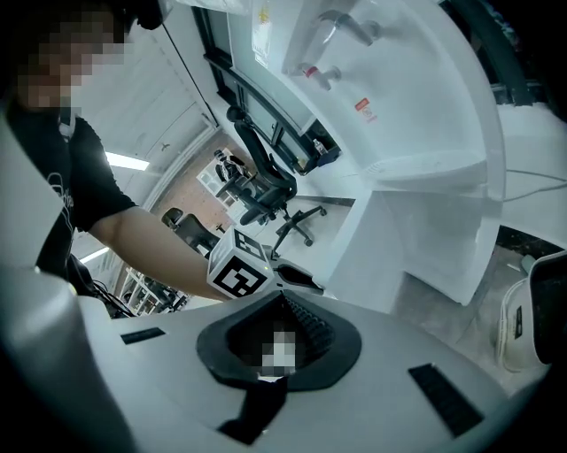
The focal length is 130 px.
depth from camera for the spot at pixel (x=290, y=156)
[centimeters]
Roughly 214.3 cm.
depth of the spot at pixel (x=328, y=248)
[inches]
Roughly 34.8 in.
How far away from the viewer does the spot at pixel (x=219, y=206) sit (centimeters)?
Roughly 307.7 cm.
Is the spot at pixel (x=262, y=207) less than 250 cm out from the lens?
Yes.
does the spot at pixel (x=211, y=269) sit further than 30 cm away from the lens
No.
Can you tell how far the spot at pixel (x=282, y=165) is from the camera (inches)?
Roughly 88.3 in.
